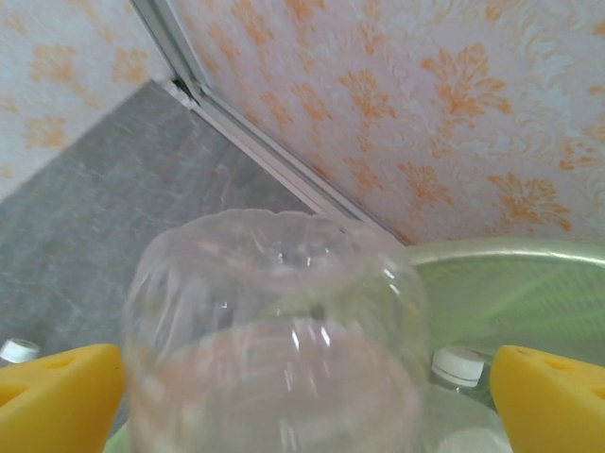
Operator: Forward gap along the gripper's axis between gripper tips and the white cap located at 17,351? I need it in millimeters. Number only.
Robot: 206
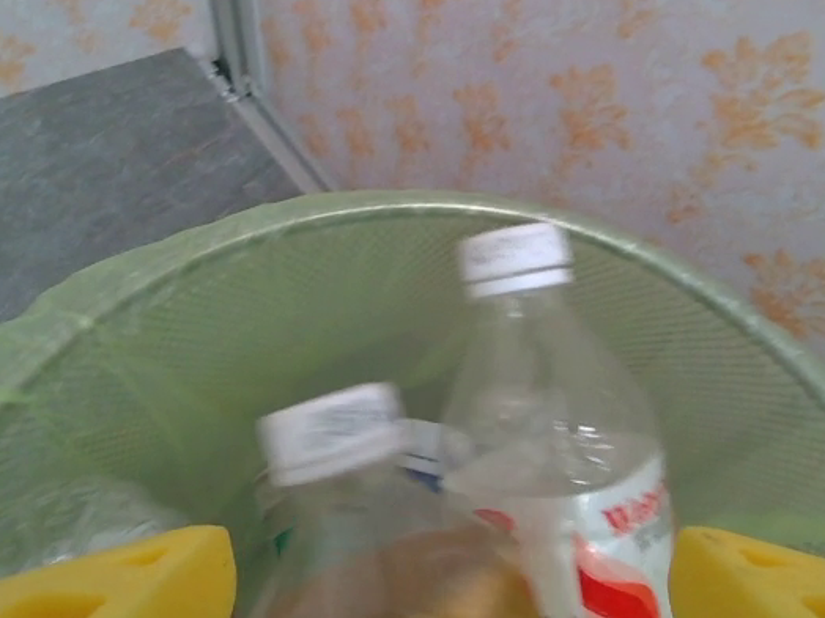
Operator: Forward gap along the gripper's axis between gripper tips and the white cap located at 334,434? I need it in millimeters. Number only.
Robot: 53
